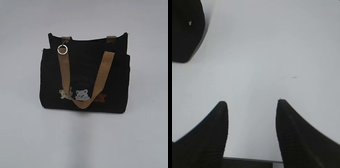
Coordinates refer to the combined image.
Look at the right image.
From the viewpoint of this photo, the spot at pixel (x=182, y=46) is 0.368 m away.
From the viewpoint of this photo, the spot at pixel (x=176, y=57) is 0.389 m away.
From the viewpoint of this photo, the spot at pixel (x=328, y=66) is 0.419 m away.
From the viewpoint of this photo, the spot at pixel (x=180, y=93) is 0.366 m away.
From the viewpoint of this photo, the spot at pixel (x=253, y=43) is 0.450 m away.
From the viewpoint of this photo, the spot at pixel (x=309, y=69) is 0.412 m away.
